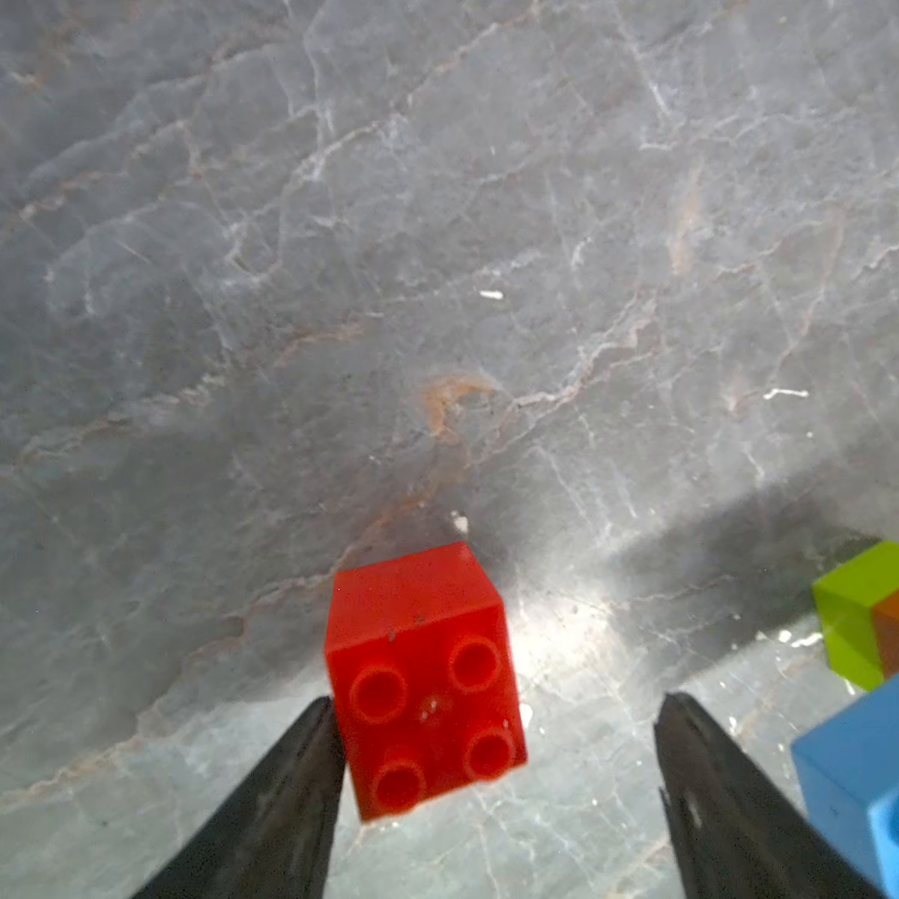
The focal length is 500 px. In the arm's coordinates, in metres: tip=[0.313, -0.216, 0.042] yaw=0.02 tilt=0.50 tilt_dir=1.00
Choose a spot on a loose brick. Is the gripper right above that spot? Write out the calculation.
Loose brick: at (426, 676)
Where the gripper would land: (499, 738)
Error right in the image ~ -0.014 m
Error up in the image ~ 0.014 m
Image right, in the arm's axes = (cos(yaw), sin(yaw)) = (cos(0.02), sin(0.02)) = (1.000, 0.020)
Image up, in the arm's axes = (-sin(yaw), cos(yaw)) = (-0.020, 1.000)
Move = error right * image right + error up * image up = -0.014 * (1.000, 0.020) + 0.014 * (-0.020, 1.000) = (-0.014, 0.014) m
Goal = tip + move = (0.313, -0.216) + (-0.014, 0.014) = (0.299, -0.202) m
Length of the move = sqrt((-0.014)**2 + 0.014**2) = 0.01980 m
Lined up (within 0.02 m)? 0.01980 < 0.02, so yes
